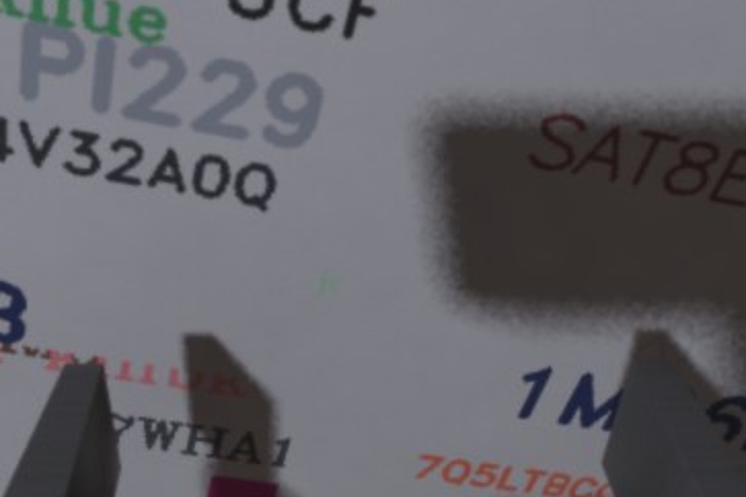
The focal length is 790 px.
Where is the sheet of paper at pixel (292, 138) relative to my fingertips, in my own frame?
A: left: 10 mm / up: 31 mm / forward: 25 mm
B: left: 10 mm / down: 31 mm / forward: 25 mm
A
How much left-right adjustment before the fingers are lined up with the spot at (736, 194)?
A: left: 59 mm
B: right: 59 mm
B
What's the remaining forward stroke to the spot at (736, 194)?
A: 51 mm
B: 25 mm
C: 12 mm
B
